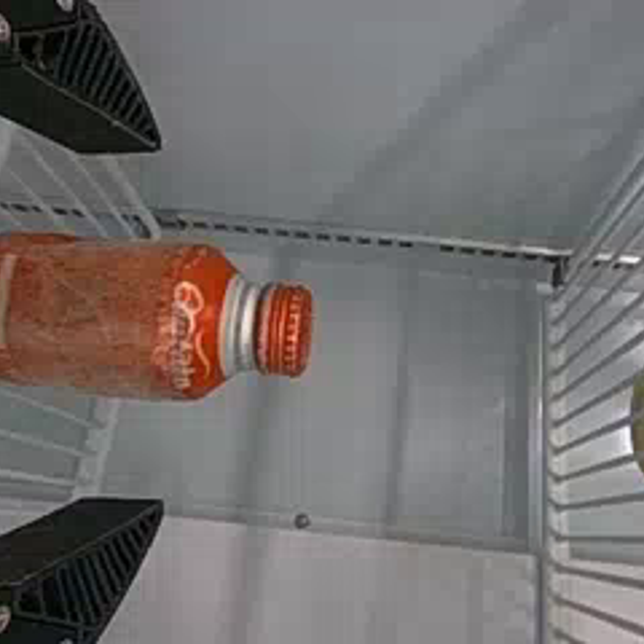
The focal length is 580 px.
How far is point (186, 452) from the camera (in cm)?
37.9
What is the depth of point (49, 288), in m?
0.214
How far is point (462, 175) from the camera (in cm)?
32.1
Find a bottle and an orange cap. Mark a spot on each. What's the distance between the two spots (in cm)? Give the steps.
Bottle: pixel (111, 317), depth ≈ 21.2 cm
Orange cap: pixel (288, 301), depth ≈ 22.8 cm
Gap in the image plane ≈ 6.3 cm
Depth gap = 22.8 - 21.2 = 1.6 cm
Distance = sqrt(gap in the image plane^2 + depth gap^2) = sqrt(6.3^2 + 1.6^2) = 6.5 cm
